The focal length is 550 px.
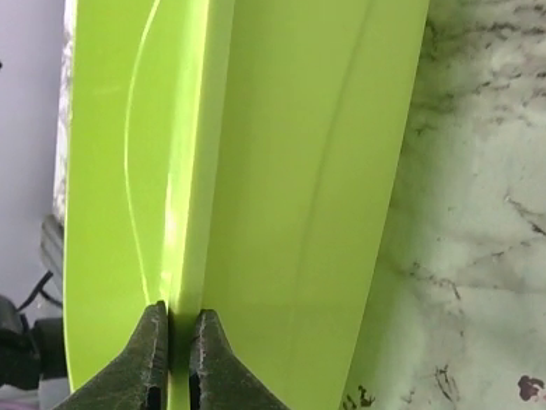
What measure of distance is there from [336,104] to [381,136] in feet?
0.064

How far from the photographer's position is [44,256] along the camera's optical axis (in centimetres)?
76.2

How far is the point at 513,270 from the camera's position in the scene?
0.639 feet

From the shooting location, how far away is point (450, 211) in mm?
216

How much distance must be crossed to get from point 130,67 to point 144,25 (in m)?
0.024

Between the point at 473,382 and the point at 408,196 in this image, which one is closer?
the point at 473,382

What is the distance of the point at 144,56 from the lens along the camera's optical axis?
31.4 centimetres

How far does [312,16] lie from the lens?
0.156 m

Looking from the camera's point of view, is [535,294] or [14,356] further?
[14,356]

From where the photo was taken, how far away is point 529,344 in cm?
18.8

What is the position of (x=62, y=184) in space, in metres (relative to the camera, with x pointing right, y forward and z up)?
(-0.270, 0.682, 0.027)

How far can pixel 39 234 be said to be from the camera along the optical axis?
770 mm

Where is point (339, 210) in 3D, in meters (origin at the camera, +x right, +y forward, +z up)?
(0.021, 0.178, -0.002)

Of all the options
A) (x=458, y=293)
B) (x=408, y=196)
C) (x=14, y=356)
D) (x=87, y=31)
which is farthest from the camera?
(x=14, y=356)

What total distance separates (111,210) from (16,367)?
24.6 cm

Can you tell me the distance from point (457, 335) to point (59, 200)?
59.8cm

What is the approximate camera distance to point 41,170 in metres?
0.744

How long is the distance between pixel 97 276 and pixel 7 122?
47.6cm

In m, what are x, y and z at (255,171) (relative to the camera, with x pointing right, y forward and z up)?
(-0.005, 0.158, 0.009)

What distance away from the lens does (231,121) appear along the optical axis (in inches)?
5.85

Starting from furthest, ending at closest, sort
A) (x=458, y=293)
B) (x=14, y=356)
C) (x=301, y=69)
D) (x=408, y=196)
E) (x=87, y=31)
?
1. (x=14, y=356)
2. (x=87, y=31)
3. (x=408, y=196)
4. (x=458, y=293)
5. (x=301, y=69)

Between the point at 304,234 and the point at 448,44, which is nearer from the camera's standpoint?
the point at 304,234

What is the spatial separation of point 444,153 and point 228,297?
0.353 ft
